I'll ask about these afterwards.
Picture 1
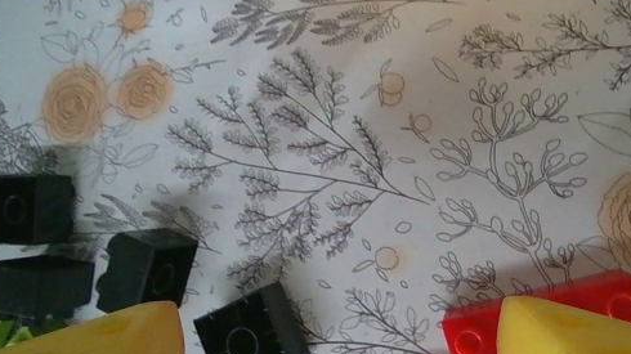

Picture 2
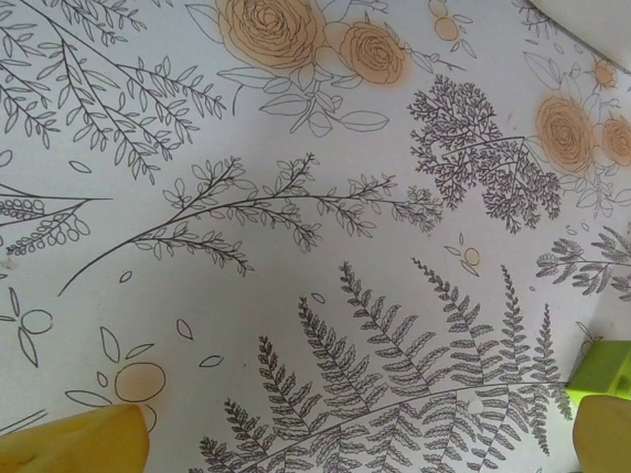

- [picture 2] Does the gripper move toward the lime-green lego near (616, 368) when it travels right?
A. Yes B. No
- A.
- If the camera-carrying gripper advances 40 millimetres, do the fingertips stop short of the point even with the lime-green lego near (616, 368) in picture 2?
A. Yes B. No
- A.
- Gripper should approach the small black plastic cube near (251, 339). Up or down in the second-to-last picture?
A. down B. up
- A.
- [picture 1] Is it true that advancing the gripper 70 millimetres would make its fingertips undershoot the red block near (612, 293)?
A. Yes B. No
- B.
